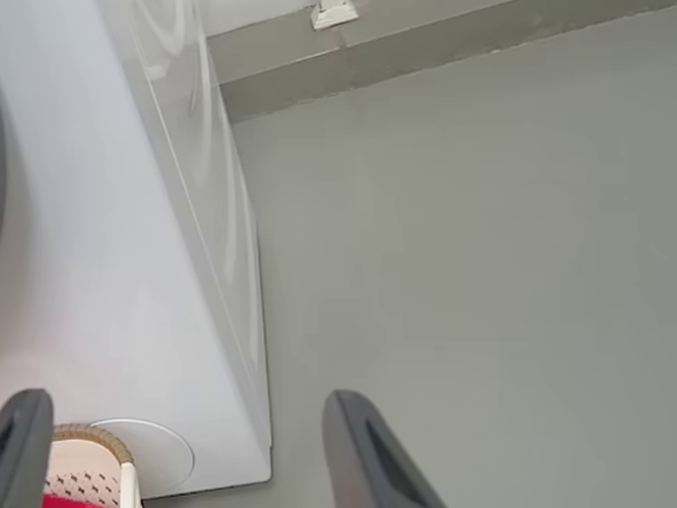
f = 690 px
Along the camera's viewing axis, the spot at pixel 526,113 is 96.5 centimetres out.
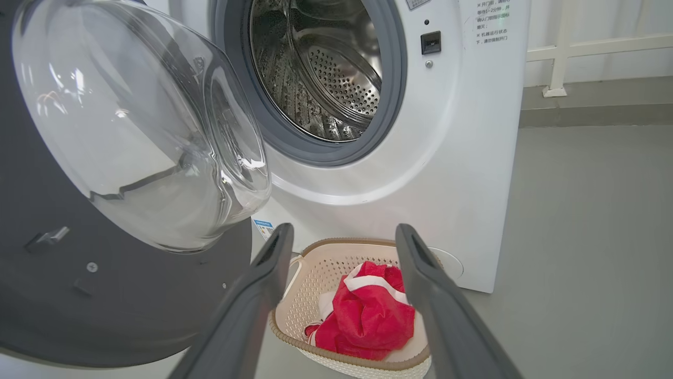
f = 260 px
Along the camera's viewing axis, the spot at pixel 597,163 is 67.4 centimetres out.
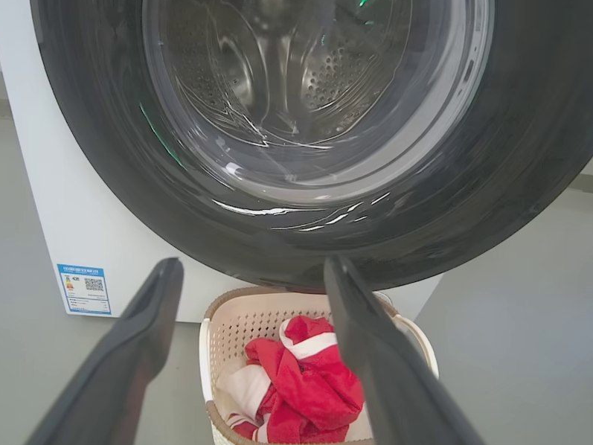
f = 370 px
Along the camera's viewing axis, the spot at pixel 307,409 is 43.0 centimetres out.
